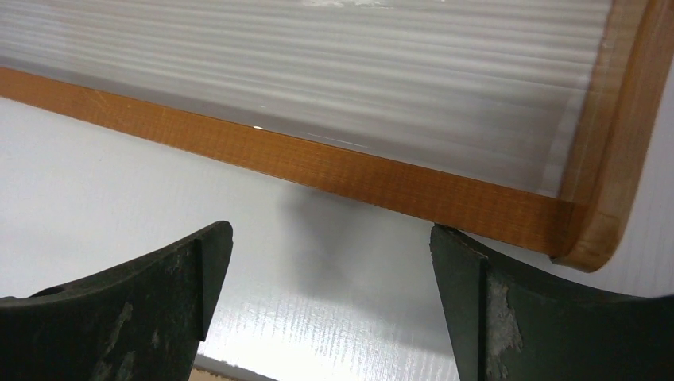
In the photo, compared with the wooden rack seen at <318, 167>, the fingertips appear lower.
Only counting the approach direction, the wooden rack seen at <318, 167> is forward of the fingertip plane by 0.7 inches.
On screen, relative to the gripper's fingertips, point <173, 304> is lower.
